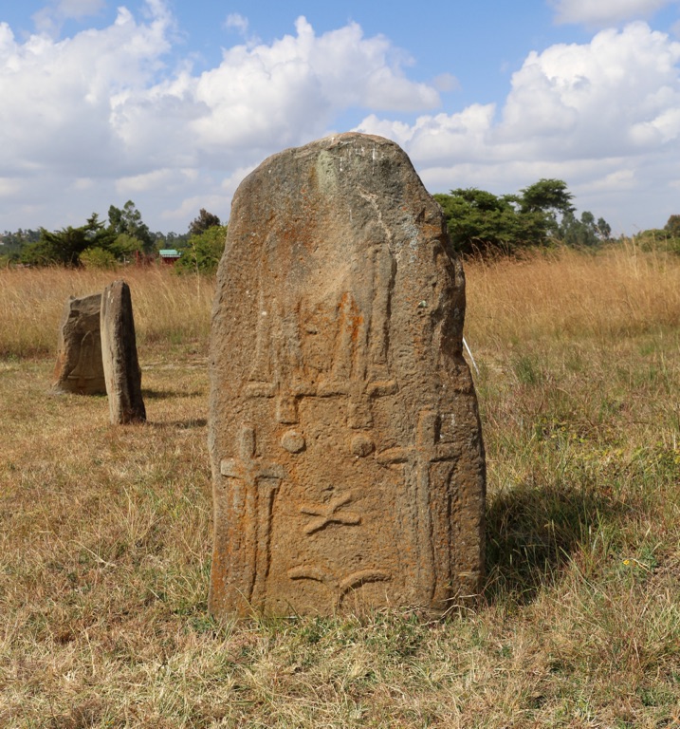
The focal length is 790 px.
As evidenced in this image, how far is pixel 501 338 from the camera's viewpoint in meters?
8.14

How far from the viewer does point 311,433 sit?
2.68 m

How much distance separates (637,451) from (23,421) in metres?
4.63

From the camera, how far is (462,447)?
104 inches

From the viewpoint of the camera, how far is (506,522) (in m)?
3.28

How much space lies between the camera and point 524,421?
4484mm

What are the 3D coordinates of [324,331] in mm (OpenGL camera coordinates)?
(-51, 111, -2668)

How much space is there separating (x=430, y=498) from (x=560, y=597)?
0.63 m

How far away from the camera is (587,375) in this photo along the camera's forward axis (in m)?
5.59

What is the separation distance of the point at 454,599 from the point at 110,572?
55.1 inches

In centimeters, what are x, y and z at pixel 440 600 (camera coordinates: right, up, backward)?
(34, -81, -269)

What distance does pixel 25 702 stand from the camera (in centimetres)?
233

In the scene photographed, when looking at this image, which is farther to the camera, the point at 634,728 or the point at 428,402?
the point at 428,402

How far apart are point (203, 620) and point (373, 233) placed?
1478mm

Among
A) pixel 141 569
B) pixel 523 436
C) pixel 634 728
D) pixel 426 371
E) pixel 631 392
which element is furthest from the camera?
pixel 631 392

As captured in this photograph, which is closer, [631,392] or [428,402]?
[428,402]

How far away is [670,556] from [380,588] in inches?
45.8

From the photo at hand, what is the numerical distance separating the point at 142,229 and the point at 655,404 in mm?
32937

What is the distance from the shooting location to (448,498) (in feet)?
8.72

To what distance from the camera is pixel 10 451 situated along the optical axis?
5.18 metres

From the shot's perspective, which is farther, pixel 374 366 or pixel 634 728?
pixel 374 366

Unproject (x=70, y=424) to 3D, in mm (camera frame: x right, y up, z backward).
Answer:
(-2100, -469, -6141)

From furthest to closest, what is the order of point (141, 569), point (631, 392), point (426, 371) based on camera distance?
point (631, 392) → point (141, 569) → point (426, 371)
